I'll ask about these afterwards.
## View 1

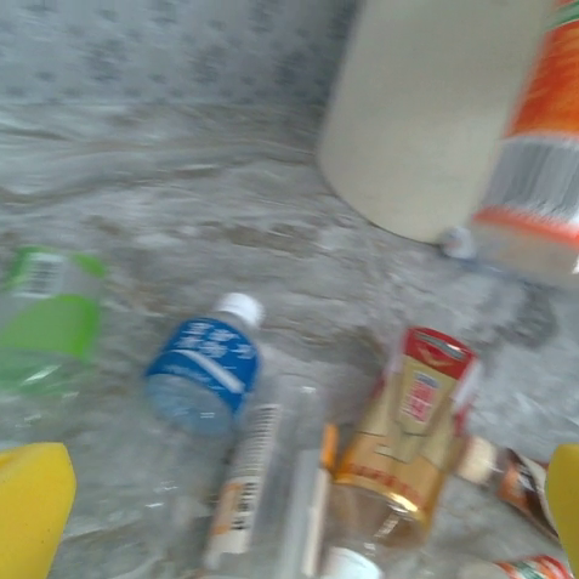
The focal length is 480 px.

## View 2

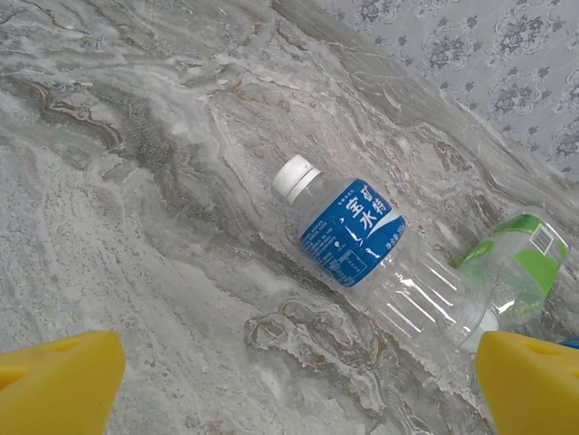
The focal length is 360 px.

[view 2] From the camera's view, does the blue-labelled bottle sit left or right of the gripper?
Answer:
Right.
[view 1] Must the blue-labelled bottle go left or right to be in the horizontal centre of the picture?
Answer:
Right.
